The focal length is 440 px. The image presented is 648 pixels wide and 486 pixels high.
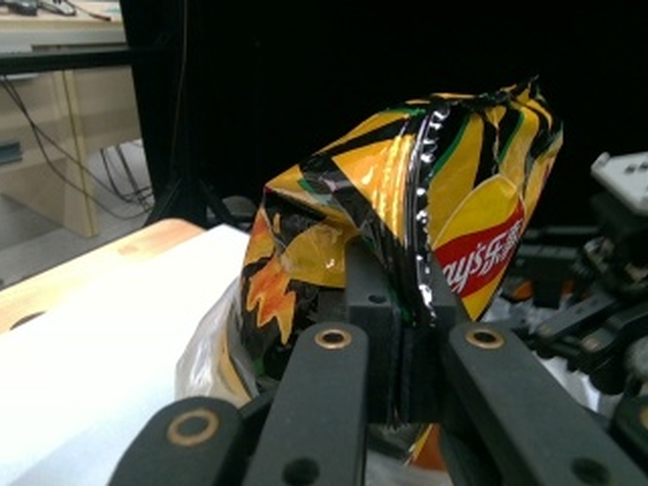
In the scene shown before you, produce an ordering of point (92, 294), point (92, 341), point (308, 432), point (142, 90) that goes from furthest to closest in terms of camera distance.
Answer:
point (142, 90) > point (92, 294) > point (92, 341) > point (308, 432)

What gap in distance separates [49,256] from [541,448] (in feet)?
5.73

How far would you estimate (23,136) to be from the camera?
4.362 ft

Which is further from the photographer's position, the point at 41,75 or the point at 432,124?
the point at 41,75

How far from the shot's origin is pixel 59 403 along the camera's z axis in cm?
35.6

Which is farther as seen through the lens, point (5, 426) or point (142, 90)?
point (142, 90)

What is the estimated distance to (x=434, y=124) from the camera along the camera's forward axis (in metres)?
0.10

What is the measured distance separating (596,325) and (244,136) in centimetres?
142.2

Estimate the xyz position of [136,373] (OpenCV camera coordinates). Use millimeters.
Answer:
(-164, 114, 389)

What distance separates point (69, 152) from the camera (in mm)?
1465

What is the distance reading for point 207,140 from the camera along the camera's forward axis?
1472 millimetres

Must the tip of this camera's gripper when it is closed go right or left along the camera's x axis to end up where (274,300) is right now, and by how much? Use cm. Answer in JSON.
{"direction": "left", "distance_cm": 2.8}

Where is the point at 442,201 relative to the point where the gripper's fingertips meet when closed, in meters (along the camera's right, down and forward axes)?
(0.020, -0.019, 0.010)

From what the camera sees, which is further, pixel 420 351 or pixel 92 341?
pixel 92 341

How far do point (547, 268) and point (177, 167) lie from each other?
136.0cm

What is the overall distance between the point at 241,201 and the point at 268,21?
64.9cm

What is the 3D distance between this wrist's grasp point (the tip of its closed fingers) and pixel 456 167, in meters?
0.04

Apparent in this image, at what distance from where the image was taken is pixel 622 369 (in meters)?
0.25

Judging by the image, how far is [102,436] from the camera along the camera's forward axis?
0.34 meters

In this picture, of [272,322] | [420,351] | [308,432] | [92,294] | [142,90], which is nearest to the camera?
[308,432]

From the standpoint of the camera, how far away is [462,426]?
7.2cm

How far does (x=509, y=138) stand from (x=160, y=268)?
0.47m

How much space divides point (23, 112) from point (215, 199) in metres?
0.59

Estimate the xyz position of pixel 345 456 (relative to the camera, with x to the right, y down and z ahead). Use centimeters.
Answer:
(0.2, 2.4, 5.0)

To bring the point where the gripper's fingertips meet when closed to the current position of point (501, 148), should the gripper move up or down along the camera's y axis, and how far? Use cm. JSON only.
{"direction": "up", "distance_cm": 3.6}

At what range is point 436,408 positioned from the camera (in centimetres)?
8.3

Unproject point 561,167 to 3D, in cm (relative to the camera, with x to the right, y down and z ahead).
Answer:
(54.0, -17.2, 97.4)
